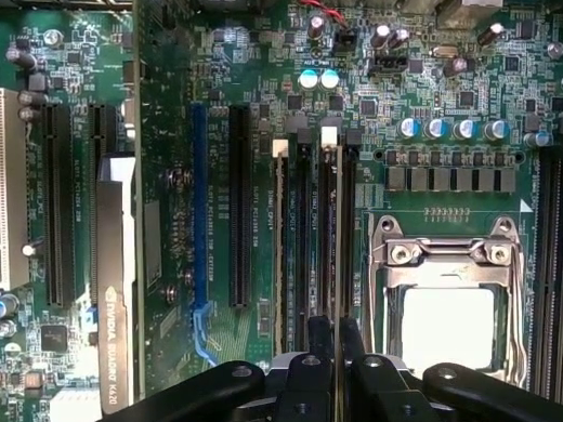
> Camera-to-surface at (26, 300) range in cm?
20.2 cm
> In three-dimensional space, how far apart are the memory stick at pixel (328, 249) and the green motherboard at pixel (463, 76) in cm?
10.1 cm
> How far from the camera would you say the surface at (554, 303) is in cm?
19.8 cm
